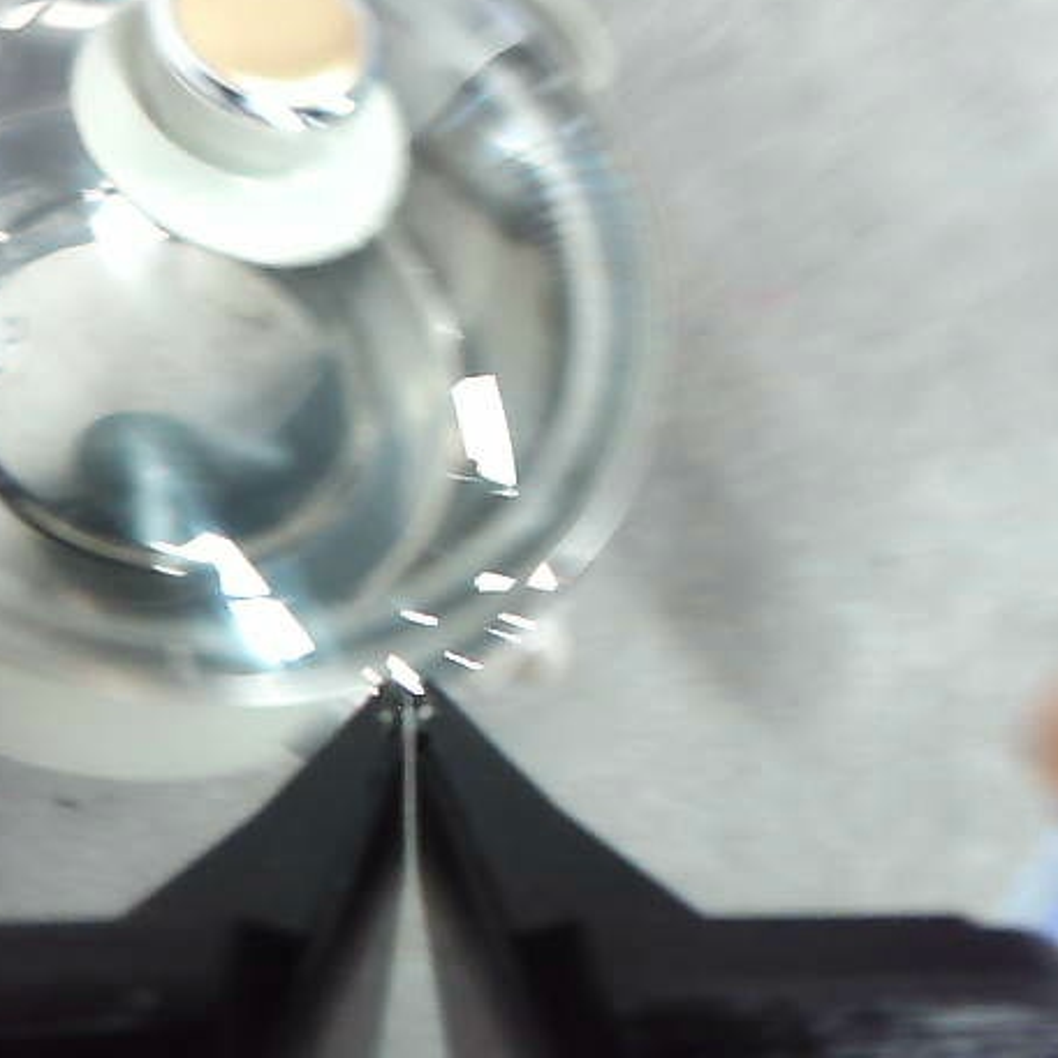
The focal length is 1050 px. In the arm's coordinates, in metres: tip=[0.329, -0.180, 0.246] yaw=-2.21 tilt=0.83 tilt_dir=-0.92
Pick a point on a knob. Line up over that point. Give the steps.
Knob: at (258, 77)
Where the gripper would land: (197, 899)
Gap right in the image ≈ -0.021 m (measured in the arm's xy plane; from this camera angle, the point appears right of the landing spot)
Gap up in the image ≈ 0.132 m
Image right, in the arm's axes = (cos(yaw), sin(yaw)) = (cos(-2.21), sin(-2.21)) = (-0.597, -0.803)
Image up, in the arm's axes = (-sin(yaw), cos(yaw)) = (0.803, -0.597)
Move = gap right * image right + gap up * image up = -0.021 * (-0.597, -0.803) + 0.132 * (0.803, -0.597) = (0.119, -0.062) m
Goal = tip + move = (0.329, -0.180) + (0.119, -0.062) = (0.448, -0.242) m
Distance to move = sqrt(0.119^2 + (-0.062)^2) = 0.134 m
Lined up before the move (within 0.02 m)? 0.134 >= 0.02, so no
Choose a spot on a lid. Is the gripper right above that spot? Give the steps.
Lid: at (149, 320)
Where the gripper would land: (197, 899)
Gap right in the image ≈ -0.034 m
Gap up in the image ≈ 0.185 m
Image right, in the arm's axes = (cos(yaw), sin(yaw)) = (cos(-2.21), sin(-2.21)) = (-0.597, -0.803)
Image up, in the arm's axes = (-sin(yaw), cos(yaw)) = (0.803, -0.597)
Move = gap right * image right + gap up * image up = -0.034 * (-0.597, -0.803) + 0.185 * (0.803, -0.597) = (0.169, -0.083) m
Goal = tip + move = (0.329, -0.180) + (0.169, -0.083) = (0.498, -0.263) m
Distance to move = sqrt(0.169^2 + (-0.083)^2) = 0.188 m
Lined up (within 0.02 m)? 0.188 >= 0.02, so no
